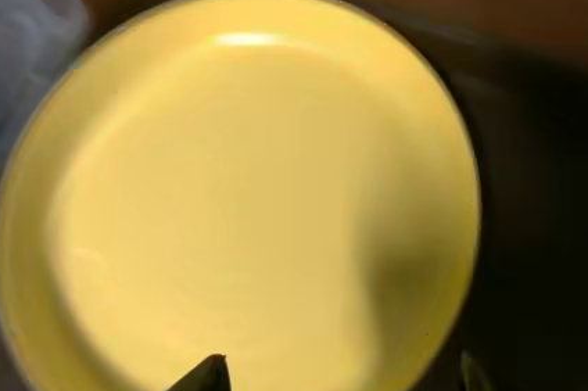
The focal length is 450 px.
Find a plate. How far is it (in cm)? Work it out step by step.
Pixel: (243, 203)
Edge pixels: (4, 173), (470, 279)
Span in pixels = √((470 - 4)² + (279 - 173)²) = 478 px
Physical span ≈ 18.6 cm
Depth = focal length · physical span / span in pixels = 450 · 18.6 / 478 = 17.5 cm
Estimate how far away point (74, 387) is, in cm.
16.2
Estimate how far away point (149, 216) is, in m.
0.187
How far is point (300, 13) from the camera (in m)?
0.186
